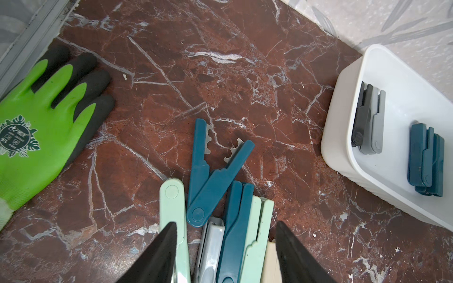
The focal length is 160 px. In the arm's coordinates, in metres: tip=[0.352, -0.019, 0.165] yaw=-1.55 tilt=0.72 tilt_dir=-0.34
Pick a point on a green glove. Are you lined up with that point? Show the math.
Green glove: pixel (52, 114)
Where the gripper would land if lowered straight down: (198, 199)
Gap right in the image ≈ -0.175 m
Gap up in the image ≈ 0.098 m
Image right, in the arm's axes = (cos(yaw), sin(yaw)) = (cos(-1.55), sin(-1.55)) = (0.021, -1.000)
Image up, in the arm's axes = (-sin(yaw), cos(yaw)) = (1.000, 0.021)
Move = gap right · image right + gap up · image up = -0.175 · (0.021, -1.000) + 0.098 · (1.000, 0.021) = (0.094, 0.177) m
Goal = tip + move = (0.352, -0.019) + (0.094, 0.177) = (0.446, 0.158) m
Distance to move = √(0.094² + 0.177²) = 0.200 m
Lined up (within 0.02 m)? 0.200 ≥ 0.02, so no
